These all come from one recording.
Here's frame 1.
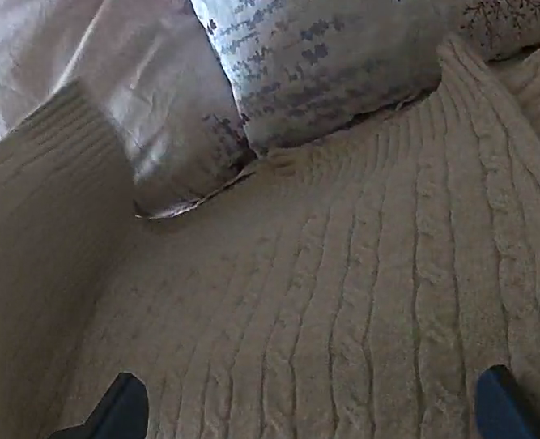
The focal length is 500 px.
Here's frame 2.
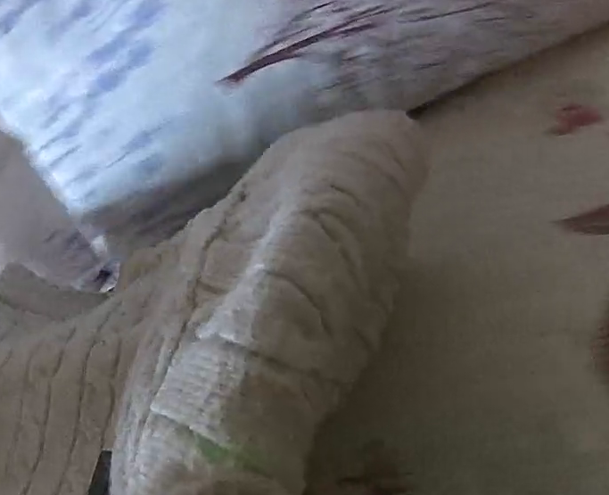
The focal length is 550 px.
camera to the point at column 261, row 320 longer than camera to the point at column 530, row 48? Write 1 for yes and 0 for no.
0
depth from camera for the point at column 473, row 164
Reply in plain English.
The depth is 19.4 cm.
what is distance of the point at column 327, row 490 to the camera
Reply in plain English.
The point at column 327, row 490 sits about 15.9 cm away.
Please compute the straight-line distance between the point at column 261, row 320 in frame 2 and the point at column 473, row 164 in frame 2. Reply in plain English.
That's roughly 13.5 cm.
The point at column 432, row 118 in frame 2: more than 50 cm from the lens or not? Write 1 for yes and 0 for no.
0
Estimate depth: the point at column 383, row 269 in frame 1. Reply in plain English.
15.9 cm from the camera.
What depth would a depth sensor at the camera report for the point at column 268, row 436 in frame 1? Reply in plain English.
The camera is 14.1 cm from the point at column 268, row 436 in frame 1.
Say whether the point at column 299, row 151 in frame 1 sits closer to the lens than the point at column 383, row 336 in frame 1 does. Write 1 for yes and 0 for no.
0
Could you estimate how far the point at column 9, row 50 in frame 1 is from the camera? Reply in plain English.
Approximately 35.3 cm.
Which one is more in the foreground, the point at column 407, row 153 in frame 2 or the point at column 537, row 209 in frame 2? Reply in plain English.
Pretty sure it's the point at column 407, row 153 in frame 2.
